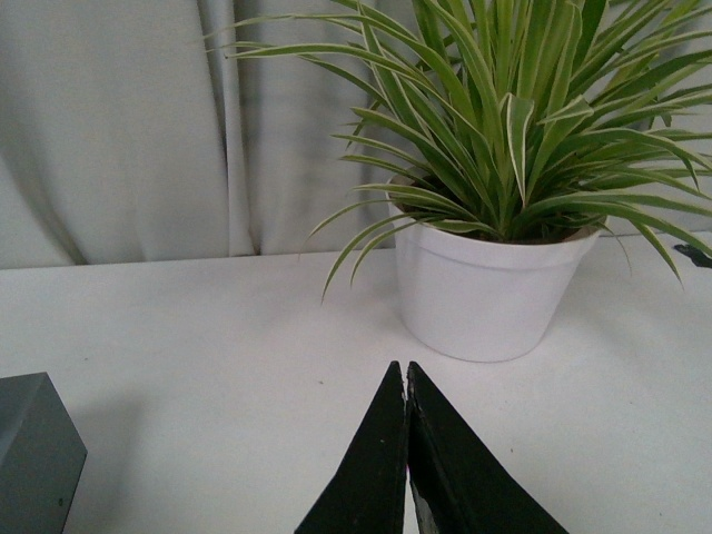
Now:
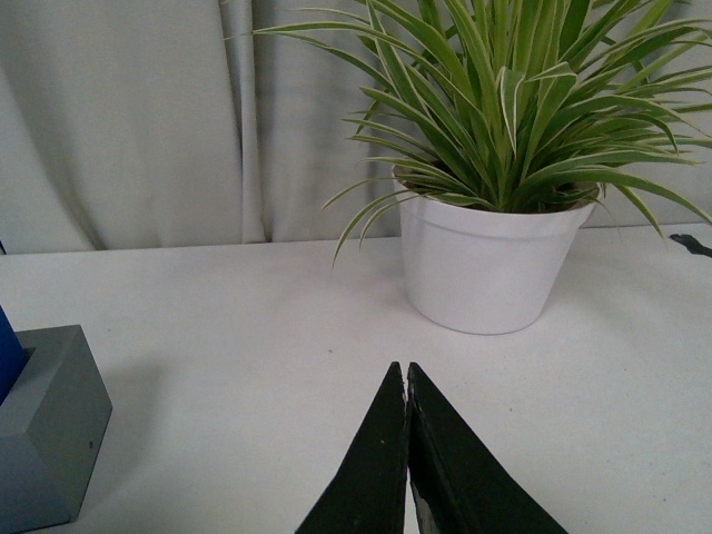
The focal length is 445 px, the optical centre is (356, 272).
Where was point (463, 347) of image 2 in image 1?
[461, 377]
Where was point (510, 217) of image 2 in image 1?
[512, 248]
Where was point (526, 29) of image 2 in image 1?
[534, 46]
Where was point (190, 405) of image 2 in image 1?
[171, 448]
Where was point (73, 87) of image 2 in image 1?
[44, 95]
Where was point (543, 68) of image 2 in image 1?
[552, 92]
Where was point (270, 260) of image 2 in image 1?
[259, 276]
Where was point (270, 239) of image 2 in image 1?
[259, 252]
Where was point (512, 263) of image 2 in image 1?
[514, 293]
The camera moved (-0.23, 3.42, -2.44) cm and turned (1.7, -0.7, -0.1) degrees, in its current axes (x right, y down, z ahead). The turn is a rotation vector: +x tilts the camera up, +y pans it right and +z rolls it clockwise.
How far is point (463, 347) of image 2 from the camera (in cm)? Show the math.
Match in image 1: (461, 377)
Lens distortion: small
With the camera's turn undone = (461, 377) rotated by (-1.7, 0.7, 0.1) degrees = (467, 392)
Shift in y = 392 − 347 = 45 px
Pixels from centre = 392 − 272 = 120 px
Depth = (focal length × move down − pixels from centre × move ahead) / shift = (445 × 3.42 − 120 × (-2.44)) / 45 = (1521.9 − (-292.8)) / 45 = 1814.7 / 45 = 40.3 cm
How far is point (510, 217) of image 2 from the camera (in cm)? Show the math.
Match in image 1: (512, 248)
Lens distortion: small
With the camera's turn undone = (512, 248) rotated by (-1.7, 0.7, 0.1) degrees = (518, 261)
Shift in y = 261 − 217 = 44 px
Pixels from centre = 261 − 272 = -11 px
Depth = (focal length × move down − pixels from centre × move ahead) / shift = (445 × 3.42 − (-11) × (-2.44)) / 44 = (1521.9 − 26.84) / 44 = 1495.06 / 44 = 34.0 cm
